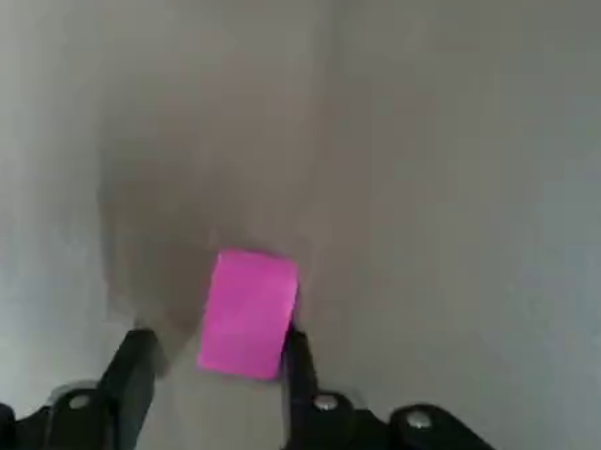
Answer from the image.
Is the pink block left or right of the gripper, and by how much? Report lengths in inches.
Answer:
right 0.3
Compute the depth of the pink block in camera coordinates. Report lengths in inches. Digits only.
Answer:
5.6
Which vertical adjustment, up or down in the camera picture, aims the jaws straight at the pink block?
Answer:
up
